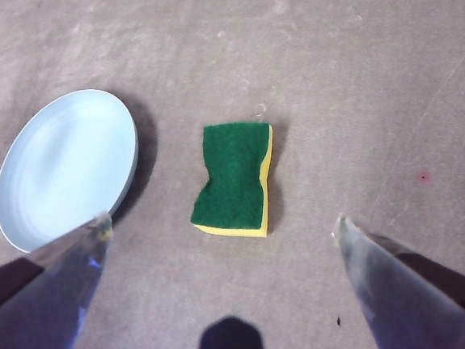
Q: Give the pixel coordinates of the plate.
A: (65, 167)
